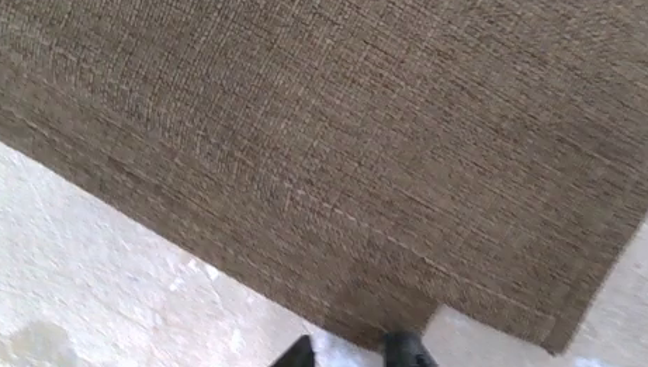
How much distance lies between pixel (38, 66) and pixel (550, 272), point to point?
(a) 13.0 centimetres (b) 7.2 centimetres
Answer: (a) 13.0 centimetres
I want to know how far pixel (38, 66) is from the camera.
(a) 15.0 centimetres (b) 4.9 centimetres (c) 8.6 centimetres
Answer: (a) 15.0 centimetres
Say the depth of pixel (271, 131).
(a) 23.1 centimetres (b) 14.5 centimetres
Answer: (b) 14.5 centimetres
how far apart pixel (428, 26) and pixel (35, 21)
(a) 8.8 centimetres (b) 5.8 centimetres
Answer: (a) 8.8 centimetres
